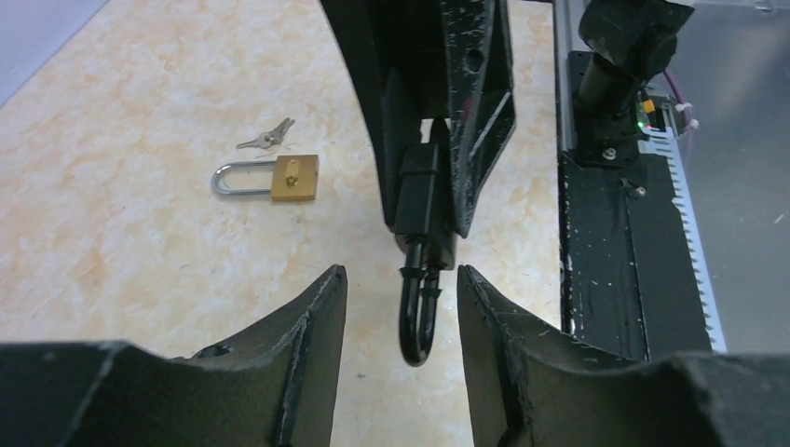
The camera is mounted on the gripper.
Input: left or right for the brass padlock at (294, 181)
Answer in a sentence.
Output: Measured against the claw, the brass padlock at (294, 181) lies left.
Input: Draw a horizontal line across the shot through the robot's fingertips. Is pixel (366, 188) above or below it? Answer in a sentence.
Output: Pixel (366, 188) appears above the robot's fingertips in the shot.
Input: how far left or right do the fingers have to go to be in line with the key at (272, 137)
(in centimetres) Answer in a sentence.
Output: Taken left-right from the claw, the key at (272, 137) is located 15.3 cm left.
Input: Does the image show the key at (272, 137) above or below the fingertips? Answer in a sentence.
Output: In the image, the key at (272, 137) is above the fingertips.
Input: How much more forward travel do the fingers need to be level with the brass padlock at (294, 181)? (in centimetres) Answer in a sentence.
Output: For the fingertips to be even with the brass padlock at (294, 181), the arm must advance 23.0 cm.
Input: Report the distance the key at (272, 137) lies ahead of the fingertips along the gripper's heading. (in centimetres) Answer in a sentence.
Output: The gripper's remaining advance to be level with the key at (272, 137) is 30.3 cm.
